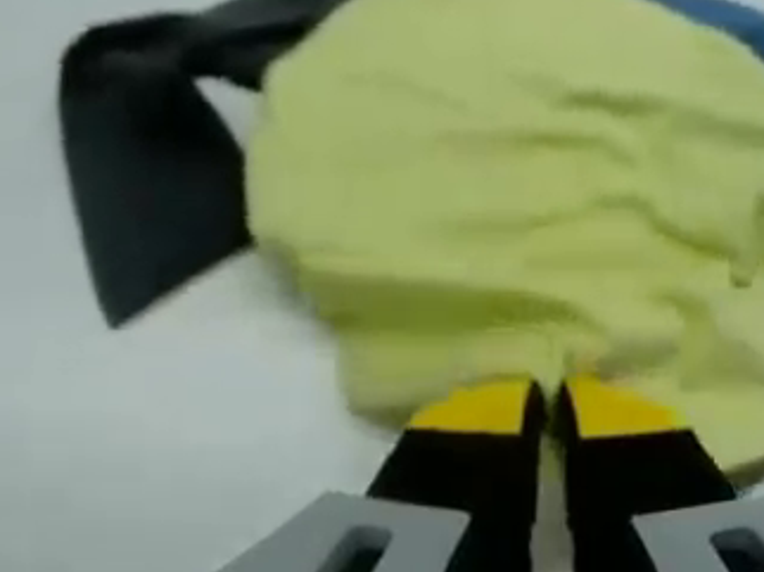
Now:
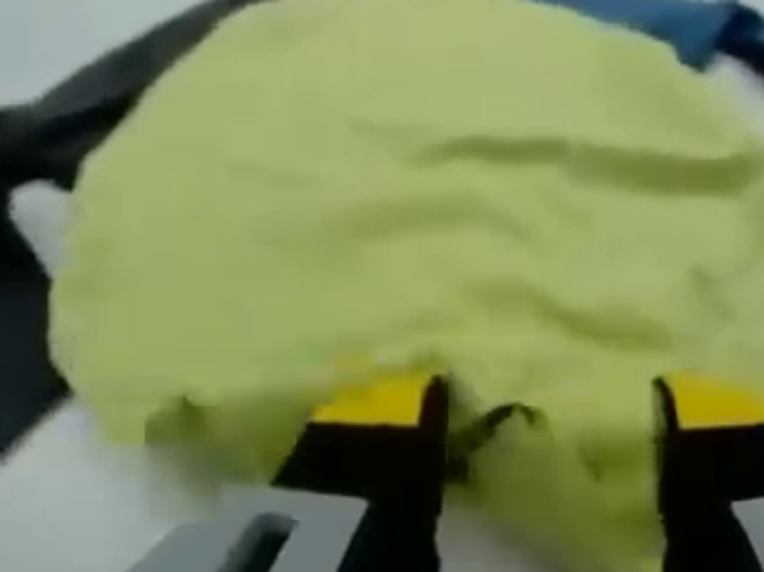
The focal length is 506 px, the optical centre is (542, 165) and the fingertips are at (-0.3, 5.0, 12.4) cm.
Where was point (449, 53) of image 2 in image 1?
[581, 31]
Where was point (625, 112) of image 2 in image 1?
[717, 96]
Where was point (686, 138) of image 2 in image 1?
[762, 122]
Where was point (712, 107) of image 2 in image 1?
out of view
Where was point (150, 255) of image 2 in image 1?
[343, 148]
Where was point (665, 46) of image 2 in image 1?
[750, 49]
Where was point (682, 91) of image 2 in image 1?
[762, 85]
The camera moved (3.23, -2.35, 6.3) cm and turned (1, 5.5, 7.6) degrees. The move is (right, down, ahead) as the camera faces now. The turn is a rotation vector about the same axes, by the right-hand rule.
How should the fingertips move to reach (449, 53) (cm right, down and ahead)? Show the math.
Match in image 1: (581, 31)
Lens distortion: small
With the camera's turn undone = (581, 31) rotated by (-1, -5.5, -7.6) degrees = (515, 40)
Parallax in x = 515 − 449 = 66 px
Pixels from centre = 515 − 542 = -27 px
Depth = (focal length × move right − pixels from centre × move ahead) ÷ parallax = (506 × 3.23 − (-27) × 6.3) ÷ 66 = (1634.38 − (-170.1)) ÷ 66 = 1804.48 ÷ 66 = 27.3 cm
Right of the camera ≈ -5.2 cm
Down from the camera ≈ -6.3 cm
Offset = (right, down, depth) − fingertips = (-5.2, -6.3, 27.3) − (-0.3, 5.0, 12.4) = (-4.9, -11.3, 14.9) cm
Between the fingers? no
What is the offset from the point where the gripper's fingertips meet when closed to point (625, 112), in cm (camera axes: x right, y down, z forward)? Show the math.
Match in image 1: (717, 96)
Lens distortion: too large to triangulate
Estimated depth ≈ 25.5 cm
Right of the camera = (x − centre x) × depth ÷ focal length = (625 − 542) × 25.5 ÷ 506 = 4.2 cm
Down from the camera = (y − centre y) × depth ÷ focal length = (112 − 165) × 25.5 ÷ 506 = -2.7 cm
Offset = (right, down, depth) − fingertips = (4.2, -2.7, 25.5) − (-0.3, 5.0, 12.4) = (4.5, -7.7, 13.1) cm
Between the fingers? no
